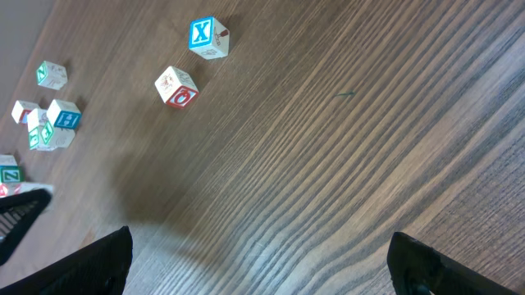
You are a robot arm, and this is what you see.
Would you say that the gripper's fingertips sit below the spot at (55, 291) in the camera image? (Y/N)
N.
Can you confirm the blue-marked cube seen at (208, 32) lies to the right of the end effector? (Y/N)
N.
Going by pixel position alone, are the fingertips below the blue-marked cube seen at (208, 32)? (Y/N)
Y.
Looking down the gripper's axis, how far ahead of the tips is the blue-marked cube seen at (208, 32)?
The blue-marked cube seen at (208, 32) is 8 inches ahead.
